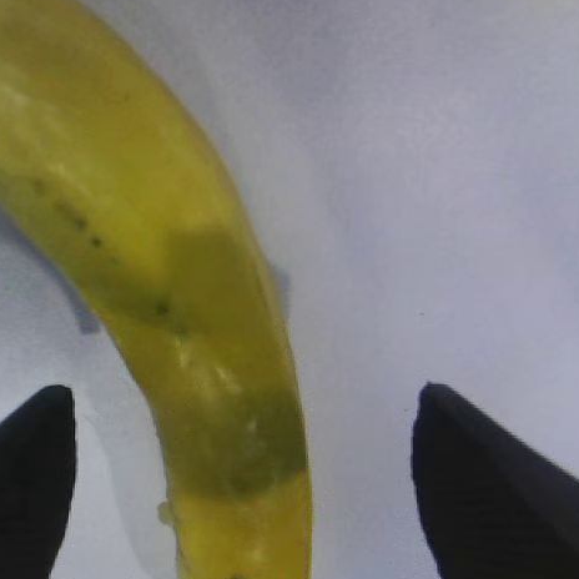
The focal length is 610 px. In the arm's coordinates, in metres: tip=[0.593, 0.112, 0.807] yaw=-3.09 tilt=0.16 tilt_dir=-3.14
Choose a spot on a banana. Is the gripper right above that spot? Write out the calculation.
Banana: pixel (8, 87)
Spot straight below the gripper: (247, 428)
Gap right in the picture: about -0.036 m
Gap up in the picture: about 0.065 m
Picture right, in the arm's axes = (cos(yaw), sin(yaw)) = (cos(-3.09), sin(-3.09)) = (-0.999, -0.052)
Picture up, in the arm's axes = (-sin(yaw), cos(yaw)) = (0.052, -0.999)
Move = gap right * picture right + gap up * picture up = -0.036 * (-0.999, -0.052) + 0.065 * (0.052, -0.999) = (0.039, -0.063) m
Target = tip + move = (0.593, 0.112) + (0.039, -0.063) = (0.632, 0.049) m
Length of the move = sqrt(0.039^2 + (-0.063)^2) = 0.074 m
Lined up (within 0.02 m)? 0.074 >= 0.02, so no
